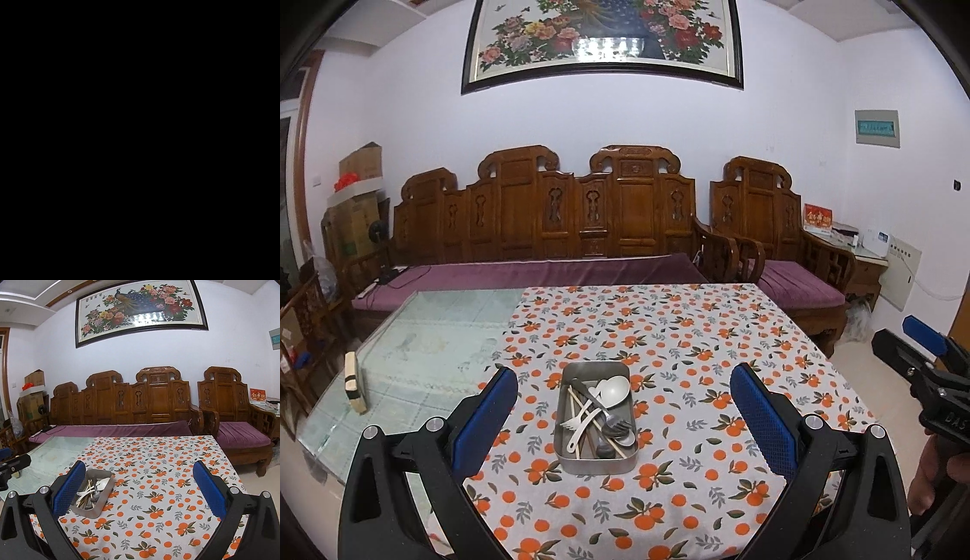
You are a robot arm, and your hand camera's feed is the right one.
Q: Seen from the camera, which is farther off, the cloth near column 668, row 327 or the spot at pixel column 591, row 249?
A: The spot at pixel column 591, row 249.
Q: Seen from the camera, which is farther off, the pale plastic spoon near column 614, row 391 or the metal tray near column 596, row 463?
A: The pale plastic spoon.
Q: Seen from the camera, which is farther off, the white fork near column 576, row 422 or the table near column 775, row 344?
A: The table.
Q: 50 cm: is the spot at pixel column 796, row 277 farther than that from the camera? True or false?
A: True.
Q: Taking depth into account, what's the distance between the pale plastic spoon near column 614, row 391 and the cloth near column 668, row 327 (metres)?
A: 0.279 m.
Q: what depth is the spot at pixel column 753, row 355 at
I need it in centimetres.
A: 57.3 cm.
